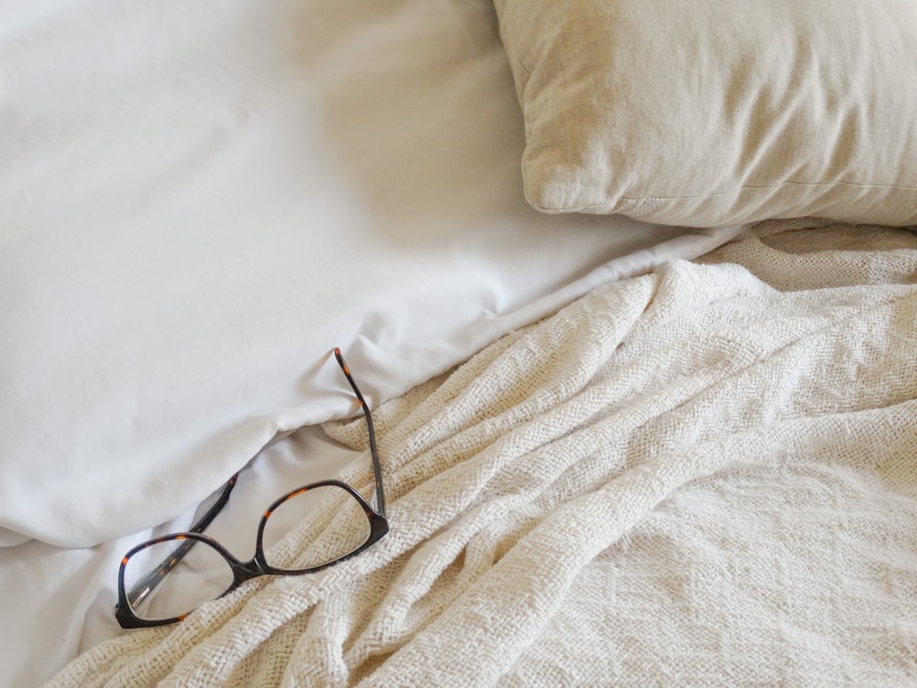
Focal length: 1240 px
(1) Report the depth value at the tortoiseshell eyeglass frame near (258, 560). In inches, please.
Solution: Roughly 22.8 in.
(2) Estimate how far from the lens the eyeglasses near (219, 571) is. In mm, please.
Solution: Roughly 600 mm.
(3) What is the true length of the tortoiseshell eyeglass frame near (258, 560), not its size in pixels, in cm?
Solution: Roughly 14.2 cm.
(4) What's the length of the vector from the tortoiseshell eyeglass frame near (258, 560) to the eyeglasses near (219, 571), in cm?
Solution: Roughly 3.1 cm.
